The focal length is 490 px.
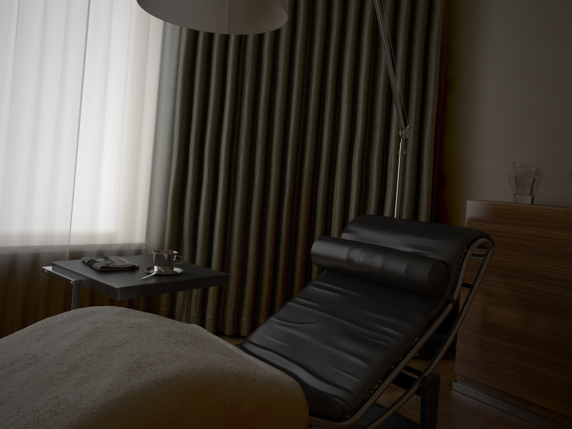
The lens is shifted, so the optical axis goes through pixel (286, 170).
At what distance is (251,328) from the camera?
2.81 m

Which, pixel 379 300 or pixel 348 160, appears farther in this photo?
pixel 348 160

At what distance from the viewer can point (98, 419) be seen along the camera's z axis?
90 centimetres

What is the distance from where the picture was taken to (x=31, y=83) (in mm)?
2479

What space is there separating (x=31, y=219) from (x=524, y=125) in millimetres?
2576

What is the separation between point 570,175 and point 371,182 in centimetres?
102

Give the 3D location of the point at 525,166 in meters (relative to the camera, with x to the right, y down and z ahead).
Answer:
(1.09, -0.02, 2.23)

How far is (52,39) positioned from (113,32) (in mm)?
325

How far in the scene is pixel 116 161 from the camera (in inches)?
108

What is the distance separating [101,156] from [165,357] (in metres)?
1.82

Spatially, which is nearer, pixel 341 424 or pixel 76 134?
pixel 341 424

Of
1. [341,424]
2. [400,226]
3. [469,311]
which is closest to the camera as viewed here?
[341,424]

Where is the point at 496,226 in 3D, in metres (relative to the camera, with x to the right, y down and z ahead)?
(0.94, 0.25, 2.21)

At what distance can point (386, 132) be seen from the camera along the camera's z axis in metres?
2.86

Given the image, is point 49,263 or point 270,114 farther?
point 270,114

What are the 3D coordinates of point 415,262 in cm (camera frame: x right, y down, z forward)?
(43, 31, 165)

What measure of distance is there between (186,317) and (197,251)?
26.5 inches

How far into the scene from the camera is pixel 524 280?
6.88ft

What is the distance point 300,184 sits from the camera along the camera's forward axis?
114 inches

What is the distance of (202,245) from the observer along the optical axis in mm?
2821

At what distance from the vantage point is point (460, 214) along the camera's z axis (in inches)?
111

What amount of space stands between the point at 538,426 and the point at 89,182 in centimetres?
241

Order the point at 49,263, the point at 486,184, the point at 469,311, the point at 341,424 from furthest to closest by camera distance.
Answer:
the point at 486,184, the point at 49,263, the point at 469,311, the point at 341,424
